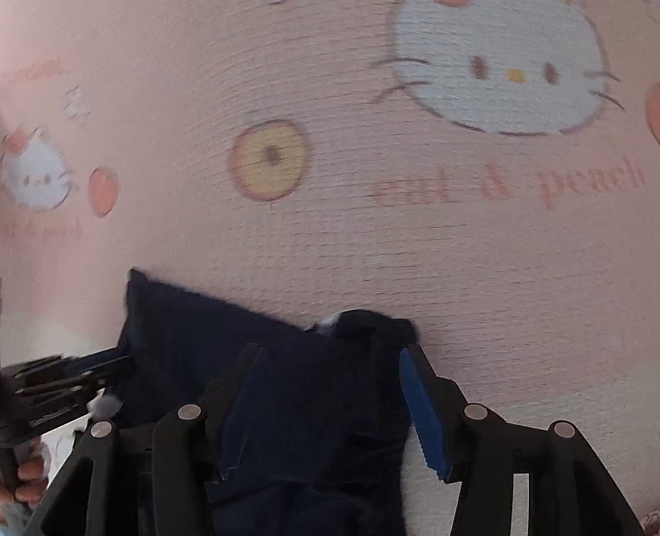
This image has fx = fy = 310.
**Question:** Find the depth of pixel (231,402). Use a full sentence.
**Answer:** From where the picture was taken, pixel (231,402) is about 2.9 in away.

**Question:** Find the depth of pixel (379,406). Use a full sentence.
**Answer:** From where the picture was taken, pixel (379,406) is about 6.8 in away.

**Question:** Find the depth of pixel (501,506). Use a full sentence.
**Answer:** From where the picture was taken, pixel (501,506) is about 1.6 in away.

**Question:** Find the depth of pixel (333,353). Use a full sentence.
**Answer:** From where the picture was taken, pixel (333,353) is about 7.0 in away.

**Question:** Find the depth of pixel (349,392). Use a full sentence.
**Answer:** From where the picture was taken, pixel (349,392) is about 6.9 in away.

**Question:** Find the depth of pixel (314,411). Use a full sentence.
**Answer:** From where the picture was taken, pixel (314,411) is about 6.9 in away.

